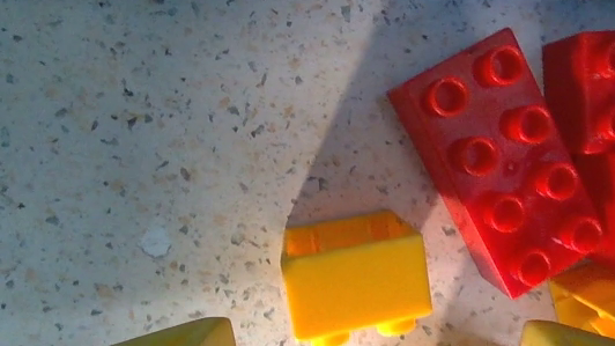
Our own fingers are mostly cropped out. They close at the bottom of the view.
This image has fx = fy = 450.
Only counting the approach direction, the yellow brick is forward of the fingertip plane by 0.4 inches.
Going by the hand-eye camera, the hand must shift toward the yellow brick up.
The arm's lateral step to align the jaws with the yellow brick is 0.2 inches left.
